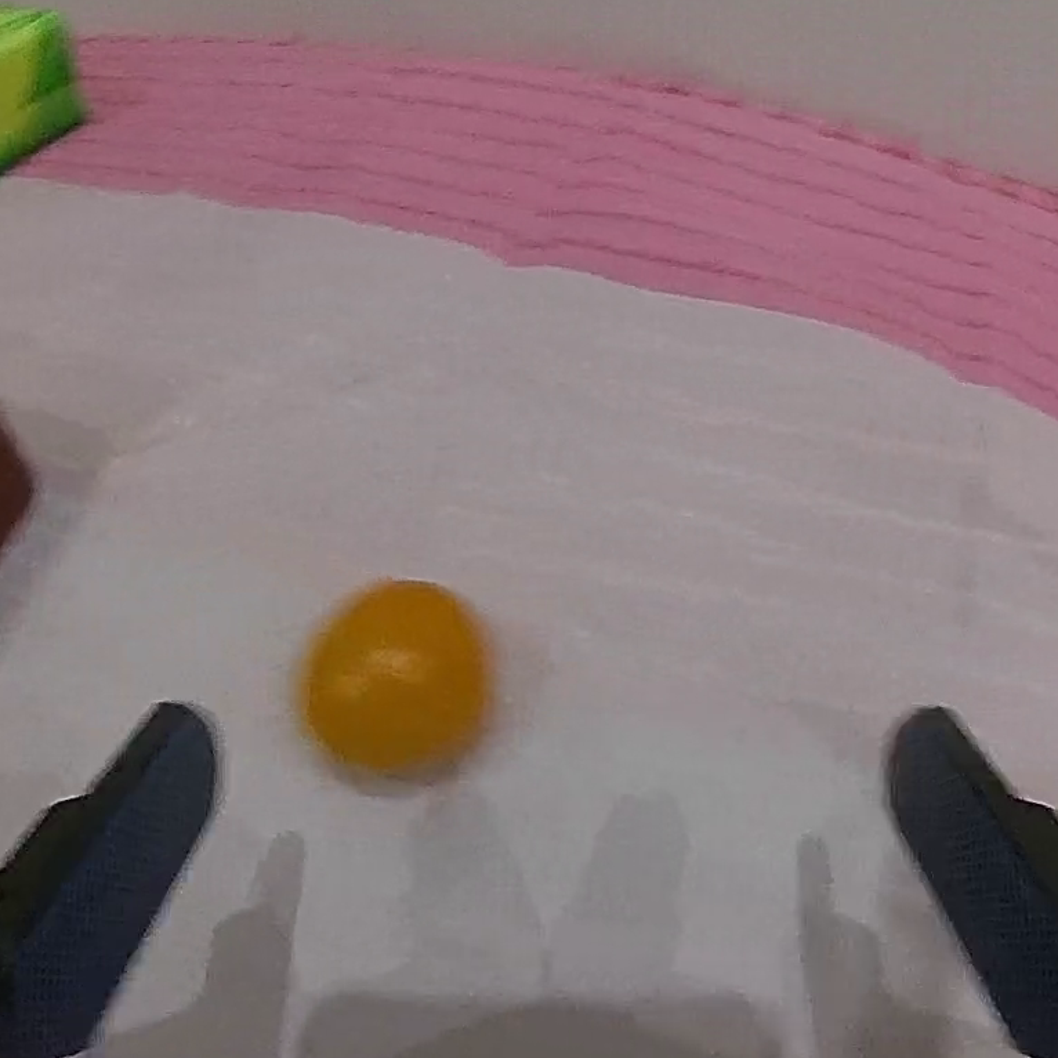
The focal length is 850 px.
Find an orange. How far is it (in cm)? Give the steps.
Position in the image: (397, 678)
Edge pixels: (300, 676), (491, 676)
Span in the image = 491 - 300 = 191 px
True span ~ 3.5 cm
Distance = focal length * true span / span in the image = 850 * 3.5 / 191 = 15.6 cm
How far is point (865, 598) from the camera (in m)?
0.189
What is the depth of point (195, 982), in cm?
13.2
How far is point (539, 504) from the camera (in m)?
0.207
